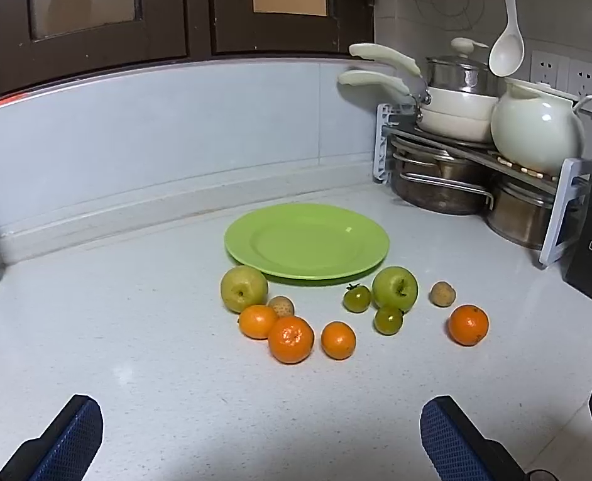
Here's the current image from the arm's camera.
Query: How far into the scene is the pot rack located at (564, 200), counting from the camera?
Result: 17.1 in.
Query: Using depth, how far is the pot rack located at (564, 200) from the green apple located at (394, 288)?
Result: 11.6 in.
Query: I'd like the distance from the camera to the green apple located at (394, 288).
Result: 15.0 in.
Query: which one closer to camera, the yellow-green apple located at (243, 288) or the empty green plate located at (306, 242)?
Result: The yellow-green apple.
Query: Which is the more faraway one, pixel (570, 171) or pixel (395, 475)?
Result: Pixel (570, 171).
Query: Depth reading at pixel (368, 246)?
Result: 20.2 in.
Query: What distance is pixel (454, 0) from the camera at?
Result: 24.2 in.
